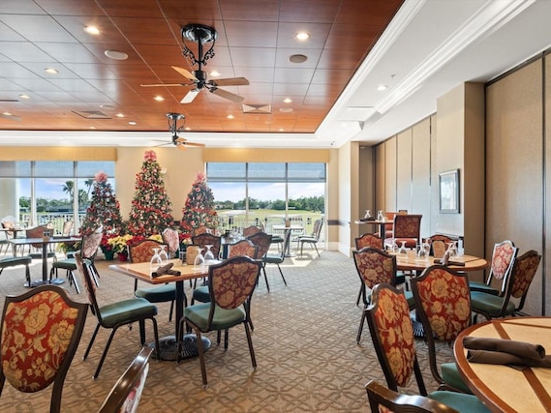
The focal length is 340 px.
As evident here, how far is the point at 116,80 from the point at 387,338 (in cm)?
550

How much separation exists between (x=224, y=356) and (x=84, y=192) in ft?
29.8

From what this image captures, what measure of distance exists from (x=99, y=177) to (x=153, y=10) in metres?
6.71

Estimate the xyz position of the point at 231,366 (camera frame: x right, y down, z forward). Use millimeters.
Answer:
(-387, 1425, 3079)

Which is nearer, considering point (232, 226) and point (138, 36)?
point (138, 36)

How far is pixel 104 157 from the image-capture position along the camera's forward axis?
395 inches

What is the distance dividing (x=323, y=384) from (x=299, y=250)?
7540 millimetres

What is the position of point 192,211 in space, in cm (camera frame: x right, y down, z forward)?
(-226, 13, 943)

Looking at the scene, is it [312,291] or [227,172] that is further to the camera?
[227,172]

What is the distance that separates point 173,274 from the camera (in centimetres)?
310

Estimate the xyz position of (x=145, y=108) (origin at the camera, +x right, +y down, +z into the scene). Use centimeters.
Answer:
(-262, -198, 702)

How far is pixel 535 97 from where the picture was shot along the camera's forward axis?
4.02 m

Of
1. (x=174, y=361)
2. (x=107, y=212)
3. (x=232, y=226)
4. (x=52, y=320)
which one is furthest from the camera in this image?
(x=232, y=226)

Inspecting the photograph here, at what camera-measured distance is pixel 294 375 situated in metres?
2.90

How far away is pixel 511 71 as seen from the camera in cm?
436

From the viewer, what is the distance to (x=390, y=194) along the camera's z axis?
8983 millimetres

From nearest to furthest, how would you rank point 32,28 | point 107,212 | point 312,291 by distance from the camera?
point 32,28 → point 312,291 → point 107,212

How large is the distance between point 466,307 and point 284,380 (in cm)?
153

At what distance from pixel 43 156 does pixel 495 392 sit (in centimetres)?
1177

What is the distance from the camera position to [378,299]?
5.31ft

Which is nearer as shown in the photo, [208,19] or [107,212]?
[208,19]

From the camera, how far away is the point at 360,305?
15.8 ft

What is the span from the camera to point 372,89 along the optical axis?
553 centimetres
